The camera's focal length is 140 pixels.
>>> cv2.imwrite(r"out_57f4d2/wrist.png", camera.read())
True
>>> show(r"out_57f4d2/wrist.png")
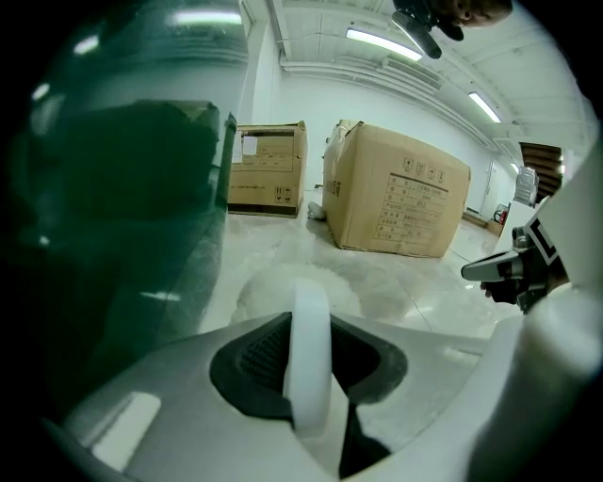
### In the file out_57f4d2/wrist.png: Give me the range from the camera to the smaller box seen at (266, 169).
72.0cm.

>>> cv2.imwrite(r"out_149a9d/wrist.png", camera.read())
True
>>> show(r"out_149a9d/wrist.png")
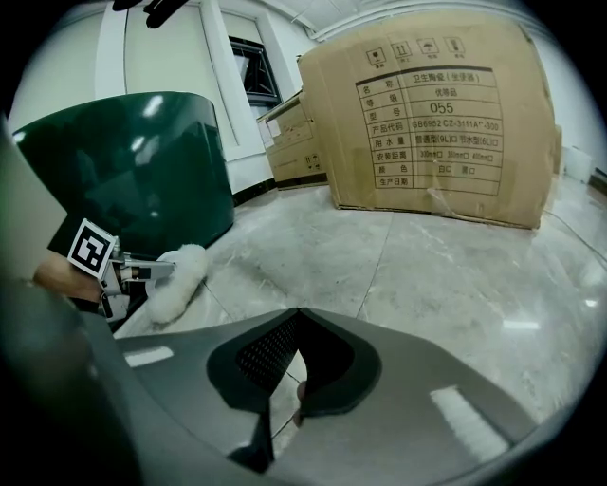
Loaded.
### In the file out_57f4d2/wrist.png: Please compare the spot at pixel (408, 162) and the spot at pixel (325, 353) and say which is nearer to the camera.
The spot at pixel (325, 353).

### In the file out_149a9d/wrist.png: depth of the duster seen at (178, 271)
22.7cm.

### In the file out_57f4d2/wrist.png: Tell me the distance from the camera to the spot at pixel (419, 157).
34.9cm.

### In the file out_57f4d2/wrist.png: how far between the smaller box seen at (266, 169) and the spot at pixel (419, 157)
70.3cm.

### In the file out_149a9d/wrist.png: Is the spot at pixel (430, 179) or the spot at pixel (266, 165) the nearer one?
The spot at pixel (430, 179).

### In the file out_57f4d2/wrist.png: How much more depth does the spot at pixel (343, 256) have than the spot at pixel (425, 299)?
18.2cm.

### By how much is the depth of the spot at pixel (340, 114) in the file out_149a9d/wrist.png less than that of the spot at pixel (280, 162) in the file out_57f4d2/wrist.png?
44.3cm.

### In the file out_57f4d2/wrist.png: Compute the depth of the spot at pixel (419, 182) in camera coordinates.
38.3cm.

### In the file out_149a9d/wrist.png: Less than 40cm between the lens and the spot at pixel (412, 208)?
Yep.

